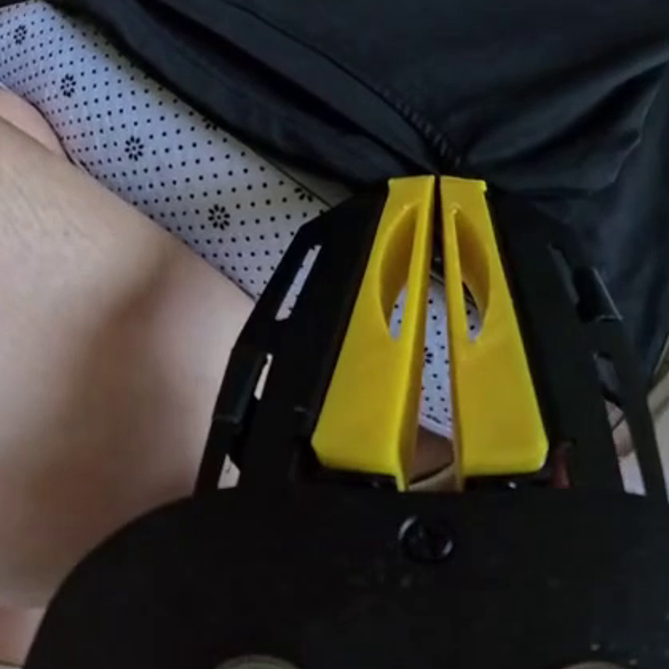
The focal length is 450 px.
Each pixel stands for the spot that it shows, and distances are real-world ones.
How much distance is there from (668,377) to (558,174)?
0.19 metres

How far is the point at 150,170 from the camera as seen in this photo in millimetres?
324

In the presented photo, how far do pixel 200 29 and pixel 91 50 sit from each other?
0.10 meters

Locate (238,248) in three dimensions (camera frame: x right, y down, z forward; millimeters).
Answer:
(-73, -61, 334)

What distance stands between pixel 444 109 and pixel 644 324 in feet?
0.77

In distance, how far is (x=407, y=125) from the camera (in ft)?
0.91

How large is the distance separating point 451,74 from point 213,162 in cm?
19.0

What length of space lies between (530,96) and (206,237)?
271 mm

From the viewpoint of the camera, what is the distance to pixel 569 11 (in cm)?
29.0

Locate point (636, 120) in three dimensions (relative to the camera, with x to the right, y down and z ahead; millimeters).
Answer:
(238, -160, 272)

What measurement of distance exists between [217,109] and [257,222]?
8.6 centimetres

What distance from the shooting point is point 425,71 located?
28.4 centimetres

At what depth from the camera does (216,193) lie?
0.32 metres

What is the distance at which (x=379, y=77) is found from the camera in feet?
0.92

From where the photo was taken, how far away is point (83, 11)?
0.940 ft

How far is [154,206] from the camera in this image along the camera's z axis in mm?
338

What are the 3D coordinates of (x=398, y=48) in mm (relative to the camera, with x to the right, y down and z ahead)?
(41, -209, 284)

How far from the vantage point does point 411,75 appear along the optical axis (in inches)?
11.12
